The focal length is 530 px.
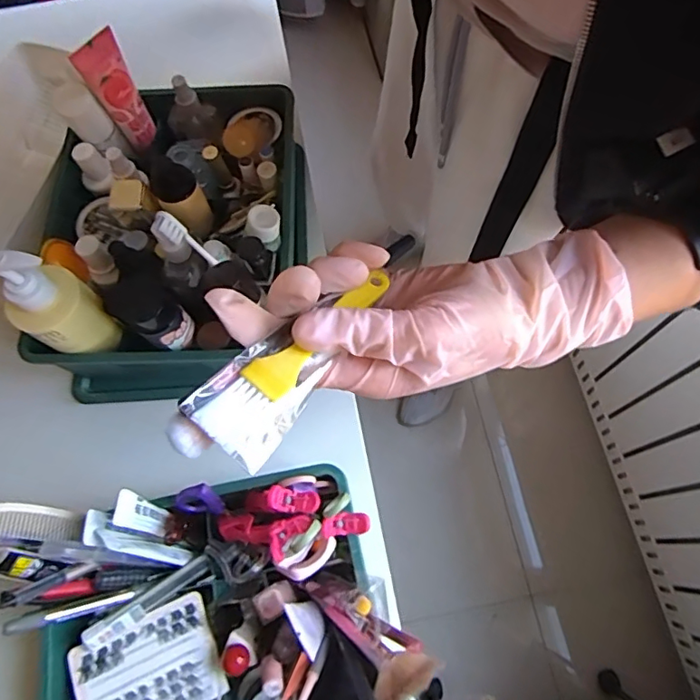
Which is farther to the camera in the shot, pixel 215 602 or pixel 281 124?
pixel 281 124

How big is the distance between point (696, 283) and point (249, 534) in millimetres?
332

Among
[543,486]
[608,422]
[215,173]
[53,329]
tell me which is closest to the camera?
[53,329]

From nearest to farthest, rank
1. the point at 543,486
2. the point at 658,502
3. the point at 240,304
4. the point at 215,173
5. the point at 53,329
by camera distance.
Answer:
the point at 240,304 → the point at 53,329 → the point at 215,173 → the point at 658,502 → the point at 543,486

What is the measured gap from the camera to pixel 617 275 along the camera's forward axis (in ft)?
0.853

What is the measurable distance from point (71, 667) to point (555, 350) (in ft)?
1.298

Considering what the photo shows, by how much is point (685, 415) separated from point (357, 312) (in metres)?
0.742

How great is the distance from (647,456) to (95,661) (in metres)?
0.852

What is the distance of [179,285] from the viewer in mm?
479

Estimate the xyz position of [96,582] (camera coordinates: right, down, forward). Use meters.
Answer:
(-0.187, 0.171, 0.407)

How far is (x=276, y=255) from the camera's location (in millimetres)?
478

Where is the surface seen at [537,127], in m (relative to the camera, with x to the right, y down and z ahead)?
(0.151, -0.180, 0.413)

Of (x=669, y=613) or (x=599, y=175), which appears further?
(x=669, y=613)

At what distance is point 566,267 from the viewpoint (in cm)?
27.1

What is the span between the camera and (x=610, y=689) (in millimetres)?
984

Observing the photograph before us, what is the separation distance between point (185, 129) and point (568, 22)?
459mm

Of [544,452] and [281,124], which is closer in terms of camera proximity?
[281,124]

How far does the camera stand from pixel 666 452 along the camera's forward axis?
2.739 ft

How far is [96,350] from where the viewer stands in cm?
47.7

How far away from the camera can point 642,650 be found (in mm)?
1013

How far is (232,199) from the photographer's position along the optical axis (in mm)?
540

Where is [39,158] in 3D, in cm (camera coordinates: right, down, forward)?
(-36.6, -22.7, 63.0)
